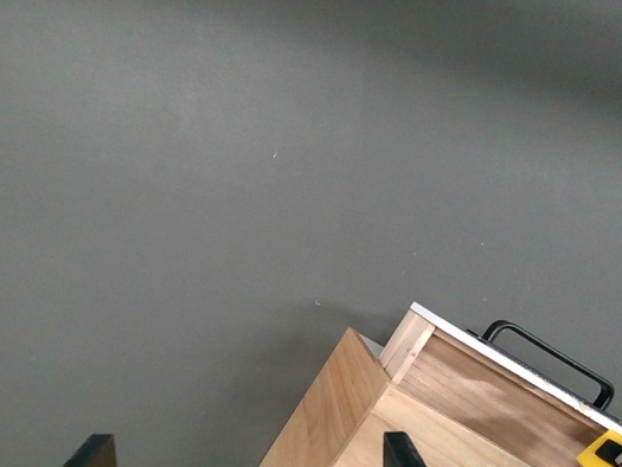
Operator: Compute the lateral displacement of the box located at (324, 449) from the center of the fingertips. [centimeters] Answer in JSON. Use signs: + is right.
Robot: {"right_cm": 5.7}
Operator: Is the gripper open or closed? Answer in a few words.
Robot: The gripper is open.
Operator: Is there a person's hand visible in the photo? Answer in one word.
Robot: No
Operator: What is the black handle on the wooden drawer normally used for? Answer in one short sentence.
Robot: It is used to pull the drawer open or push it shut.
